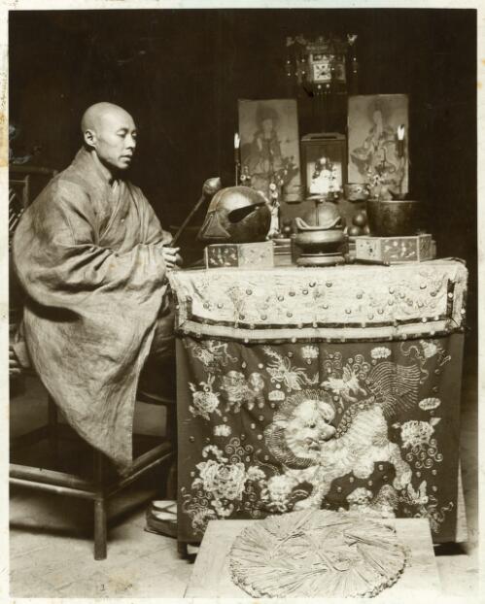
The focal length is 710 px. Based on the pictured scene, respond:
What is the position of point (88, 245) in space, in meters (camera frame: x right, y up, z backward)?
(-0.67, 0.25, -3.10)

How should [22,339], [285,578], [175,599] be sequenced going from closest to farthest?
[285,578] < [175,599] < [22,339]

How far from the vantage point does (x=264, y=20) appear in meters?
4.36

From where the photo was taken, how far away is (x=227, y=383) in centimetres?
303

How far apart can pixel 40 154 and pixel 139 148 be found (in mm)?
618

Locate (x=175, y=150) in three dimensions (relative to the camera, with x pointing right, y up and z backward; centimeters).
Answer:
(-43, 98, -458)

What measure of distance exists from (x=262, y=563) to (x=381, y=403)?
0.94 m

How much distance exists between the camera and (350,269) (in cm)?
298

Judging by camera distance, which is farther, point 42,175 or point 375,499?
point 42,175

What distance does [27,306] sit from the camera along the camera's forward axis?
10.6 feet

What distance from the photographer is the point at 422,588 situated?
2266 mm

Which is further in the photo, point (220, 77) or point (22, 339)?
point (220, 77)

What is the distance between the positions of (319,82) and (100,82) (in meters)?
1.28

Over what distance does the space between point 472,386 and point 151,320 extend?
307 cm

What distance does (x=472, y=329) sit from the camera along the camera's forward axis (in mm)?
5746

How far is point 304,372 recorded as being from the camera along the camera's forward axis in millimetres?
2994

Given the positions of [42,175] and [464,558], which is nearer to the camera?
[464,558]

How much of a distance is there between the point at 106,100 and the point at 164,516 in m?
2.42

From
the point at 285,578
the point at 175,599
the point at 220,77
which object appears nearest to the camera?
the point at 285,578

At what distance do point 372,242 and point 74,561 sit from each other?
1957 mm

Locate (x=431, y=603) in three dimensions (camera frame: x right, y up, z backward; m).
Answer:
(0.59, -0.95, -2.24)

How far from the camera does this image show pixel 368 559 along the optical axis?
2.32 metres

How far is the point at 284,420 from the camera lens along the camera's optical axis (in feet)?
9.94
